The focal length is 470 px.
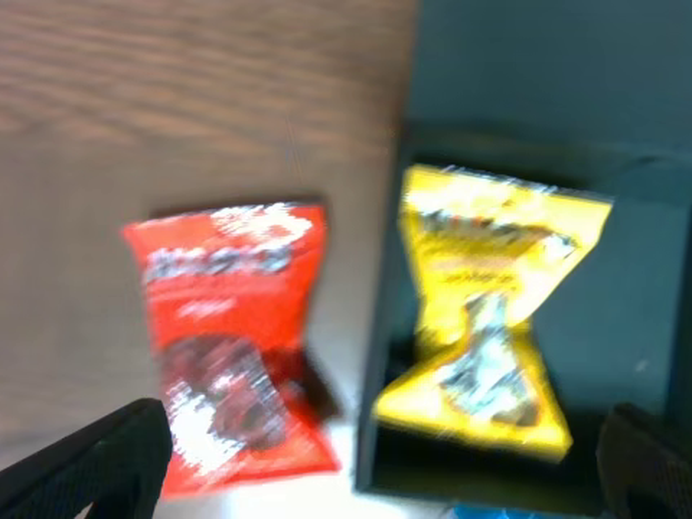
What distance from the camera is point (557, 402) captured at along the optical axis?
0.287m

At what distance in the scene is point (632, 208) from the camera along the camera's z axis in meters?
0.285

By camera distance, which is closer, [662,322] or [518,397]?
[518,397]

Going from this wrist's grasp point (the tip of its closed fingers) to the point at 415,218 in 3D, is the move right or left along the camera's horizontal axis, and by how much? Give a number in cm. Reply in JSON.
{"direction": "right", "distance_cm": 3.3}

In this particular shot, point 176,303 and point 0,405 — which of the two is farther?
point 0,405

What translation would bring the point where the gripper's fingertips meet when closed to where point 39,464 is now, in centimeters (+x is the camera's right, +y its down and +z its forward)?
(-4.9, -0.5, -2.6)

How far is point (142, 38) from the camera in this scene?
0.996ft

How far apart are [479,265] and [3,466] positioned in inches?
12.40

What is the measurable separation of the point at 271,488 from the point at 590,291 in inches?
9.32

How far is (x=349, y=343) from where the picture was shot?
11.67 inches

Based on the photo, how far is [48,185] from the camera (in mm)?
305

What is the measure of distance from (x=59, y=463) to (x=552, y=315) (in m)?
0.279

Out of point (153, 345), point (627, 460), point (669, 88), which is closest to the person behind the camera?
point (627, 460)

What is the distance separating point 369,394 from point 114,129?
8.96 inches

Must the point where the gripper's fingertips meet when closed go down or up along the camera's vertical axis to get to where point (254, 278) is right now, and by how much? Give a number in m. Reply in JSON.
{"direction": "up", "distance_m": 0.023}

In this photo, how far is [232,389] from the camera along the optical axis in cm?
25.9

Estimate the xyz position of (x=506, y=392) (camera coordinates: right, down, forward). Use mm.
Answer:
(88, 73, 249)

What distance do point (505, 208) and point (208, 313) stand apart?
17.4 centimetres

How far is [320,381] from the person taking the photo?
297mm

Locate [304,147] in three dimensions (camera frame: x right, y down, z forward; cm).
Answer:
(-2.5, -7.0, 29.9)

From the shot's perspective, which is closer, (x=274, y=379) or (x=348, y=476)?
(x=274, y=379)

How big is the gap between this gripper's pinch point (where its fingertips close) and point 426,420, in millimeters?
167

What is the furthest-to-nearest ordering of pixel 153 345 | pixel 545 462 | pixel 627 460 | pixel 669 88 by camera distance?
1. pixel 153 345
2. pixel 545 462
3. pixel 669 88
4. pixel 627 460

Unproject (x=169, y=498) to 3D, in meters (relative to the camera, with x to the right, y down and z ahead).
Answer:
(-0.110, 0.149, 0.299)

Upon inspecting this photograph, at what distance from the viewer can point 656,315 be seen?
0.931ft

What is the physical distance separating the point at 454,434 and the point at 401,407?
3.4 cm

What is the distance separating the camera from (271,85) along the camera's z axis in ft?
0.984
